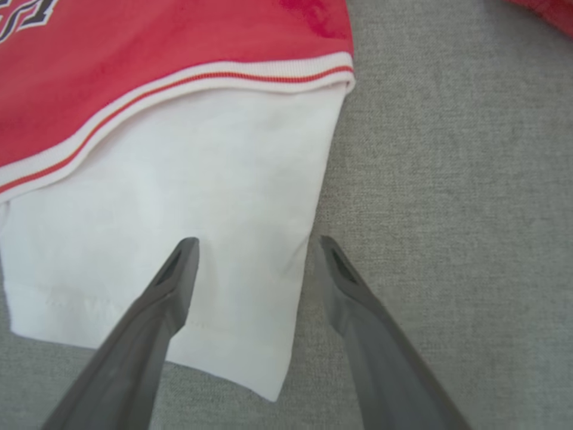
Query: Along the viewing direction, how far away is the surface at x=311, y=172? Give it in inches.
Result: 4.2 inches from the camera.
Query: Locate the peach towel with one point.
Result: I can't spot any peach towel.
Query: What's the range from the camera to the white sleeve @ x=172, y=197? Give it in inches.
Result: Its depth is about 4.3 inches.
